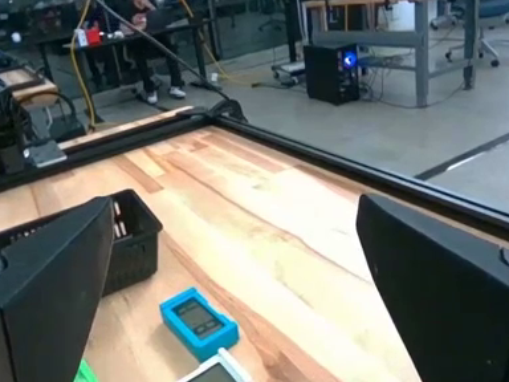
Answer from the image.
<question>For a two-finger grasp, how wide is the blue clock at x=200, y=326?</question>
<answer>Approximately 3.5 centimetres</answer>
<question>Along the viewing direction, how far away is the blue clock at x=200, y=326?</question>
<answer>Approximately 32.7 centimetres</answer>
